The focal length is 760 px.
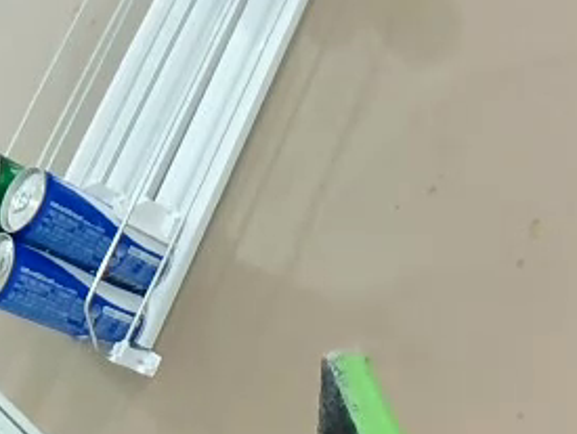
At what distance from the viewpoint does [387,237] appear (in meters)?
0.498

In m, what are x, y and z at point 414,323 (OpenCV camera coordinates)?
(0.078, 0.065, 0.462)

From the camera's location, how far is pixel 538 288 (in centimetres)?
42.3

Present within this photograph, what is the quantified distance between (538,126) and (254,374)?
249mm

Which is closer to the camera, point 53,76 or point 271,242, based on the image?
point 271,242

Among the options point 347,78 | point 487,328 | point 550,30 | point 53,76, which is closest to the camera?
point 487,328

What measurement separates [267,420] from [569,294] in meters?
0.212

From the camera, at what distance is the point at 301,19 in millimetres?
634

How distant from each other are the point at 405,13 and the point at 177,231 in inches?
9.84

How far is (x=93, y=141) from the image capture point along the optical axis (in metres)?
0.742

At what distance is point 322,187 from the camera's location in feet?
1.801

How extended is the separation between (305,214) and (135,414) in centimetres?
20.2

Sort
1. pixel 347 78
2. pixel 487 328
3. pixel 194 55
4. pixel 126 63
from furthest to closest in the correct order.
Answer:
1. pixel 126 63
2. pixel 194 55
3. pixel 347 78
4. pixel 487 328

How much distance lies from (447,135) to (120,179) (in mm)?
320

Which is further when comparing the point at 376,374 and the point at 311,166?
the point at 311,166

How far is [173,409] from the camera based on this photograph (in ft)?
1.801

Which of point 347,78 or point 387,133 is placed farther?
point 347,78

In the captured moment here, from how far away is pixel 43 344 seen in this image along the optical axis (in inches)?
26.47

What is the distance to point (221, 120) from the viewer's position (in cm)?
63.4

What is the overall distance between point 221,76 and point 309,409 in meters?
0.312

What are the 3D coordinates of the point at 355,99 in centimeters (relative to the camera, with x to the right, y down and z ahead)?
(5.1, -8.6, 56.3)

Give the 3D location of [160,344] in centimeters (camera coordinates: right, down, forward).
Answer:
(-9.8, 10.0, 58.3)

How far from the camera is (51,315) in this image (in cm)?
53.0
